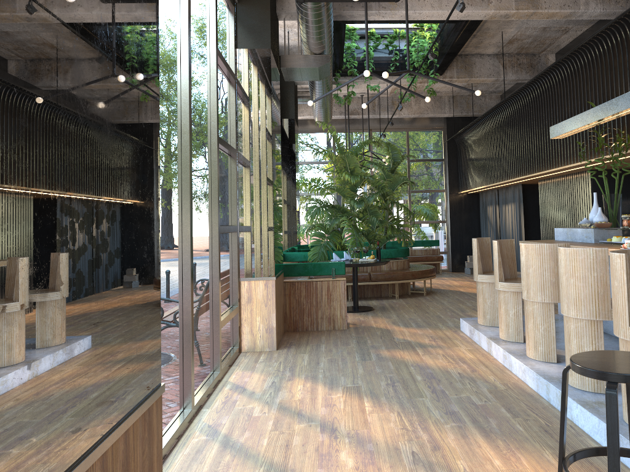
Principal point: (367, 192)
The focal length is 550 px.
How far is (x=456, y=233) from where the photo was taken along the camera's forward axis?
14114mm

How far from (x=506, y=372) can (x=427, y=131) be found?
1025 centimetres

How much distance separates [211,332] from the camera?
4.71 m

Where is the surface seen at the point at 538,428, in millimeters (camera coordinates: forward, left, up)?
(3456, -1084, -1493)

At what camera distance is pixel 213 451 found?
324 centimetres

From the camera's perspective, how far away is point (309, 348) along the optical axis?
5885 millimetres

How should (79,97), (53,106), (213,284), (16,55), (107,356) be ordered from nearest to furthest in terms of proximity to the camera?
(16,55) < (53,106) < (79,97) < (107,356) < (213,284)

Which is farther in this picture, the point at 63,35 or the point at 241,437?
the point at 241,437

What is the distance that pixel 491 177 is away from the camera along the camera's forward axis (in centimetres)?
1136

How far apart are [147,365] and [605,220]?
520cm

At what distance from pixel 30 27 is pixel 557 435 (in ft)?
11.2

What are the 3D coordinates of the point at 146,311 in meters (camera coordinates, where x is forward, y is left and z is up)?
(1.80, 0.73, -0.39)

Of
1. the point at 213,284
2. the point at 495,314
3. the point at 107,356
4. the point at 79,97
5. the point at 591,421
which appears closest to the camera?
the point at 79,97

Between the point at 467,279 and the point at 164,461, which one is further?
the point at 467,279

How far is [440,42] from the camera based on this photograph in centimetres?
856

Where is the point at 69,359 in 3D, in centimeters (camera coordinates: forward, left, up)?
(127, 69, -39)

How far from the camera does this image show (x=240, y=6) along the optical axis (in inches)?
236

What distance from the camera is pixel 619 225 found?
596 cm

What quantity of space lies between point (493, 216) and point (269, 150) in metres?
8.00

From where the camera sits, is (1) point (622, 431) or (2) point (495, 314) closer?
(1) point (622, 431)

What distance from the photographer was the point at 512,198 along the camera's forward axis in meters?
11.4

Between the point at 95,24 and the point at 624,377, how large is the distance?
2226 mm

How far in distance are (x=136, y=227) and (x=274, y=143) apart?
4432 mm
